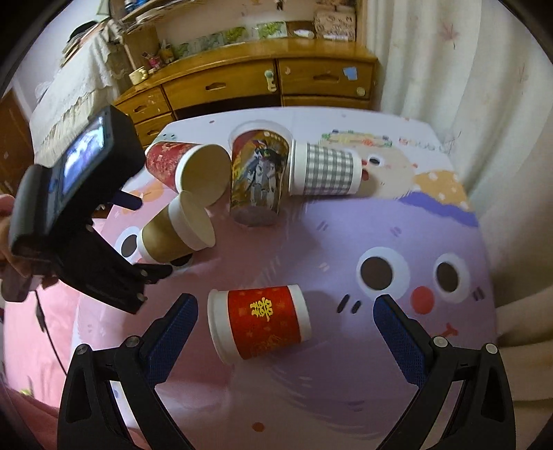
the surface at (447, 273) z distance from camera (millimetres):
183
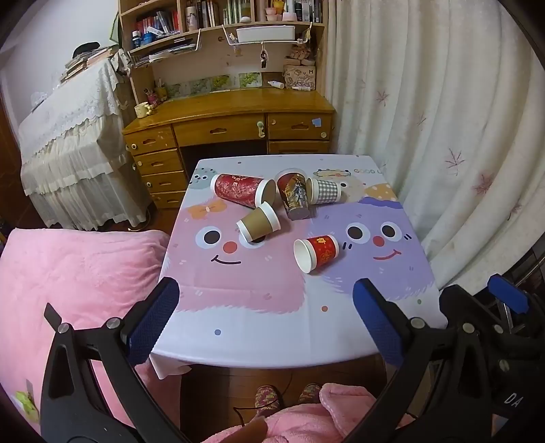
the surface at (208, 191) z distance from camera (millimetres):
630
